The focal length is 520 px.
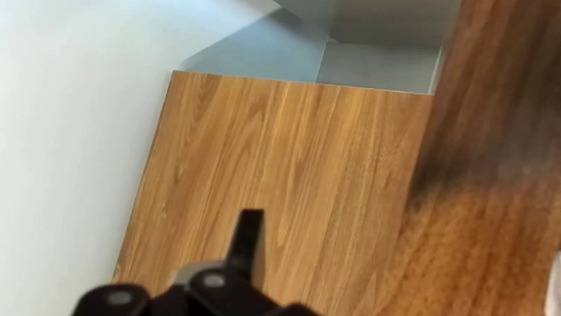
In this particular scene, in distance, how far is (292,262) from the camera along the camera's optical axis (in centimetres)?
60.3

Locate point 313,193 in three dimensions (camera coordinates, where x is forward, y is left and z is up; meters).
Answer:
(0.605, -0.038, -0.041)

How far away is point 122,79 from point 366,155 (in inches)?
18.08

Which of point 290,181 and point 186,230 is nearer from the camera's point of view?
point 290,181

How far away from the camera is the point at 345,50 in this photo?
3.562ft

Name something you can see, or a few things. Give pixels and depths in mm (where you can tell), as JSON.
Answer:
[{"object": "white wall", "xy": [23, 87], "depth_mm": 756}, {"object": "lighter wooden panel", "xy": [288, 173], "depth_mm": 641}, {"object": "dark brown wooden cabinet door", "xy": [516, 195]}]

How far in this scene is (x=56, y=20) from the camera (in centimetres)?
77.1

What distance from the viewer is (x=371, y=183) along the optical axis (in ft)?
1.80

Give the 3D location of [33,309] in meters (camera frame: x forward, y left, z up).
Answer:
(0.808, 0.371, -0.229)

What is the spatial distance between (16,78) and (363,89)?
48.7 centimetres

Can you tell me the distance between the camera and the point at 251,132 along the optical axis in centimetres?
70.6

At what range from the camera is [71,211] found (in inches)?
32.42

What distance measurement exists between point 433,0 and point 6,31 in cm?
57.8

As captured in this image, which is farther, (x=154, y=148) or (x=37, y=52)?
(x=154, y=148)

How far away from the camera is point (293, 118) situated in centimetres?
65.6

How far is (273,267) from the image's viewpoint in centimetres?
62.2

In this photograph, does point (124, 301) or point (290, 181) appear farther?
point (290, 181)

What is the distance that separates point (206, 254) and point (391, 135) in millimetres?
315
